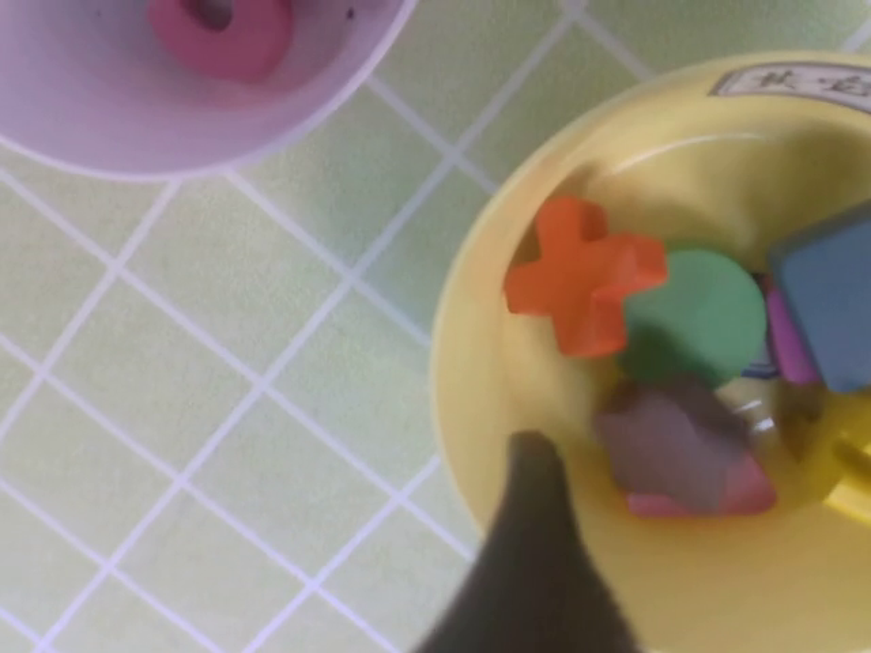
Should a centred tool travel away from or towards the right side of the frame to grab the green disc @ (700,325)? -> towards
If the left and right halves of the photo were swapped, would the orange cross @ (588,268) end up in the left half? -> yes
